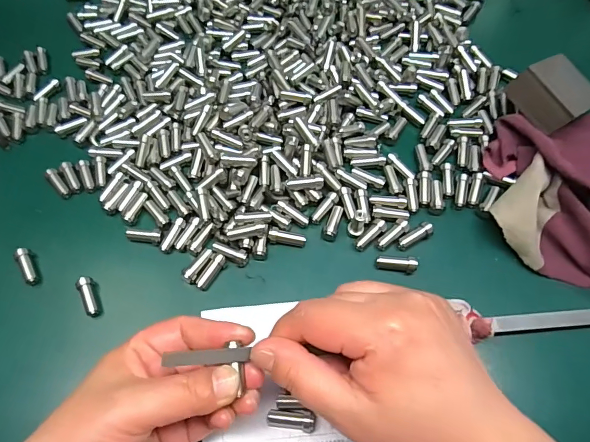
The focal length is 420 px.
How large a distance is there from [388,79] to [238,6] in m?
0.168

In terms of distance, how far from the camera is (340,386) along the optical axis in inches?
7.40

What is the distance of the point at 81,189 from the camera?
31.8cm

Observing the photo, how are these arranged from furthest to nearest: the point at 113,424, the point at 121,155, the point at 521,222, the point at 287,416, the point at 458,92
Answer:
1. the point at 458,92
2. the point at 121,155
3. the point at 521,222
4. the point at 287,416
5. the point at 113,424

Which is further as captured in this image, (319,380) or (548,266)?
(548,266)

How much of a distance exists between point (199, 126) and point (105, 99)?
0.095 meters

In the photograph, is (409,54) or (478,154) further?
(409,54)

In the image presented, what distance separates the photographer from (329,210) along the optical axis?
12.34 inches

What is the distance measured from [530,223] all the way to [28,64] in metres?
0.444

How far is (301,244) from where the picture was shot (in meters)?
0.303

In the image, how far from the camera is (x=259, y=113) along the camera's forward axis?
13.43 inches

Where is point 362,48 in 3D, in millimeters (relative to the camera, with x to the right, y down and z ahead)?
(61, -160, 388)

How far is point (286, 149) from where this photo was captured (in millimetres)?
327

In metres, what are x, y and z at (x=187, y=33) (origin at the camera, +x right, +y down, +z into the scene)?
(-0.107, -0.186, 0.404)

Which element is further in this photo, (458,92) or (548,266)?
(458,92)

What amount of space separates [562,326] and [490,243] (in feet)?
0.222

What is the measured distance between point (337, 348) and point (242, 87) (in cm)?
26.0

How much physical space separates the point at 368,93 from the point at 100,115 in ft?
0.755

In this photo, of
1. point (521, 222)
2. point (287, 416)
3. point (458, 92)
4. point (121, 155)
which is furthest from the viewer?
point (458, 92)

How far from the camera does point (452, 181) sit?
0.328 meters

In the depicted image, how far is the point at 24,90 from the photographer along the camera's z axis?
0.361 meters

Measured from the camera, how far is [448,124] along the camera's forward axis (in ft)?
1.164

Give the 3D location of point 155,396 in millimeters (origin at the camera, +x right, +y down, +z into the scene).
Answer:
(-64, 81, 187)
